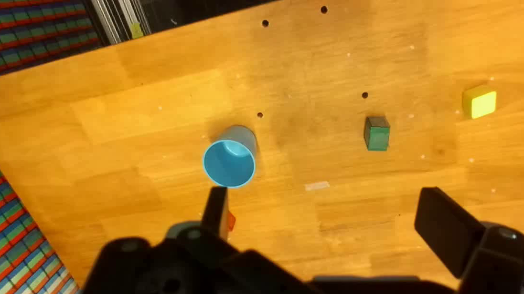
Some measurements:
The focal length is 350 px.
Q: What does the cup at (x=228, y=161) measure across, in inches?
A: 3.9 in
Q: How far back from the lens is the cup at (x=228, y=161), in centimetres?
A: 60.0 cm
